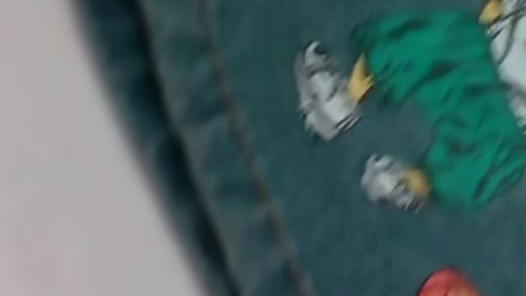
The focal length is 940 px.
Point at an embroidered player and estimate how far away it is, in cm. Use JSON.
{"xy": [509, 78], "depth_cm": 29.0}
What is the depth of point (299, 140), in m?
0.221
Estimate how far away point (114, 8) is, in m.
0.200
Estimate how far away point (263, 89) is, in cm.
21.9
